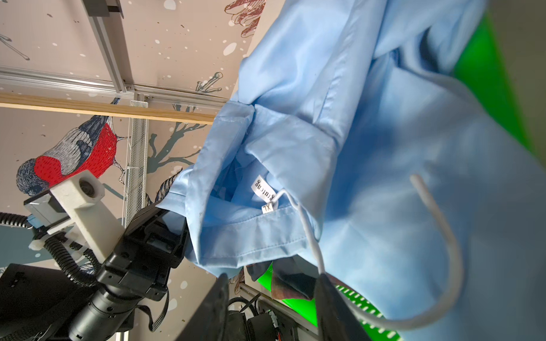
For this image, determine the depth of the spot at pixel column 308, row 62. approx. 15.1 centimeters
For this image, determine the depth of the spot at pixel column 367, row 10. approx. 10.4 centimeters
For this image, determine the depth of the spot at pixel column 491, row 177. approx. 8.2 centimeters
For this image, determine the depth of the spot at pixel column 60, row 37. approx. 57.9 centimeters
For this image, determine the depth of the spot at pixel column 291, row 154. approx. 13.0 centimeters
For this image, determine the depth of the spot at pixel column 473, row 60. approx. 9.3 centimeters
